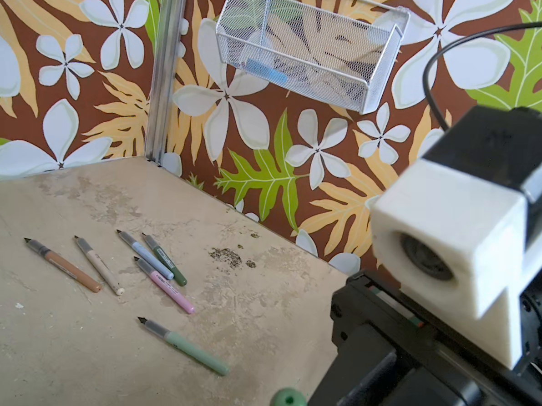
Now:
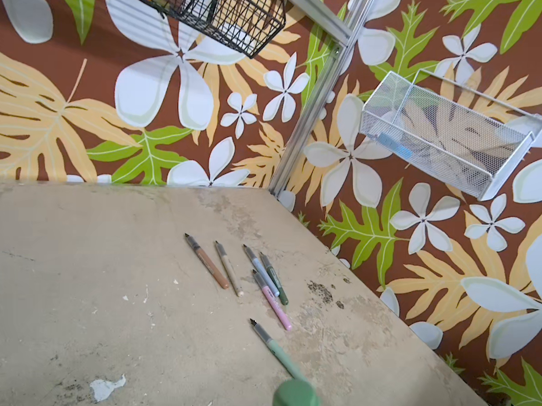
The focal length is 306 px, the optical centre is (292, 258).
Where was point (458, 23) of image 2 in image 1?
out of view
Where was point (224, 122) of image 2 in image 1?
[46, 80]
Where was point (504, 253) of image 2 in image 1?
[397, 164]
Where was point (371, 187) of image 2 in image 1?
[257, 127]
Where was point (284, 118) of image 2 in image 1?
[134, 63]
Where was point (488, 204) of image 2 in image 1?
[373, 118]
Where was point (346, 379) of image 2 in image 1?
[269, 342]
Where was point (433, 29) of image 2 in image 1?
out of view
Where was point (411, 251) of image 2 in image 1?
[313, 186]
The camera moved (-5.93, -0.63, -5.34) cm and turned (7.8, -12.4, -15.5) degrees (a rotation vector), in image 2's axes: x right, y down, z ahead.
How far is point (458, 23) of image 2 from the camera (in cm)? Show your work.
Match in image 1: out of view, so can't triangulate
Depth ~ 59.0 cm
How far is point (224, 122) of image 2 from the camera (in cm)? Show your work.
Match in image 1: (46, 80)
Lens distortion: small, but non-square pixels can throw off triangulation
Depth ~ 64.9 cm
